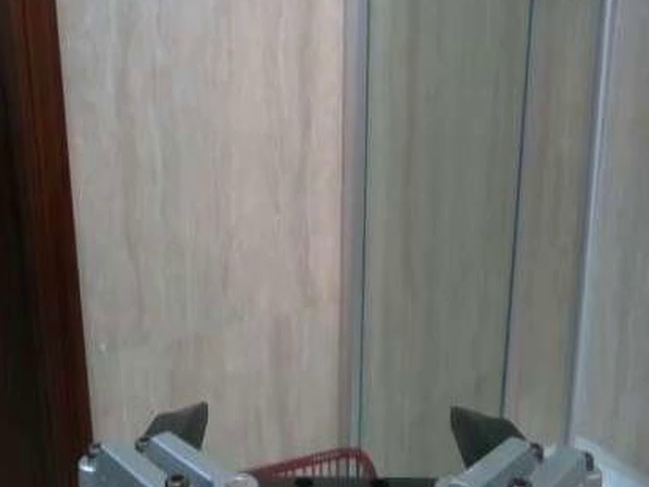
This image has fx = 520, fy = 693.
The range offset of point 320,112 beyond point 137,259 is 13.1 cm.
Point 541,172 sits 67.1 cm from the camera.
The z-distance from the camera to point 24,171 is 71.3 cm.
Relative to the camera, point 572,366 sits at a depth of 69.0 cm.
The segment joining point 172,301 and point 137,259 has a length of 7.8 cm.
Relative to the camera, point 172,301 sits at a depth of 83.8 cm.
Measured from the camera, point 558,304 is 67.2 cm away.
